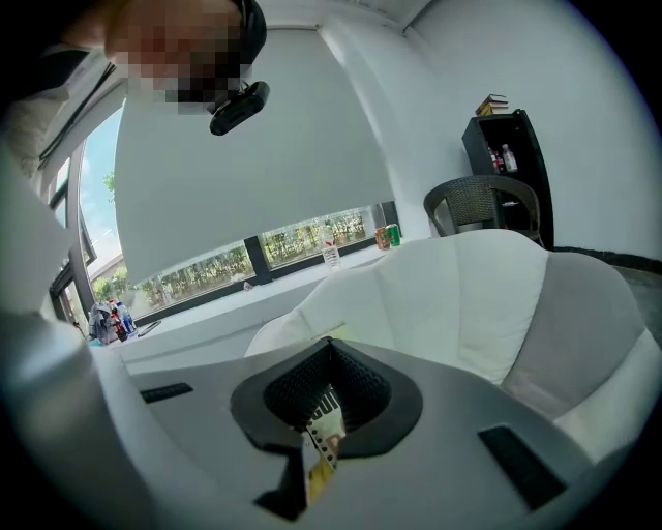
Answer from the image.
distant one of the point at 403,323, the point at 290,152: the point at 290,152
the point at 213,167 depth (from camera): 62.4cm
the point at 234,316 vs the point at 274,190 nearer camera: the point at 234,316
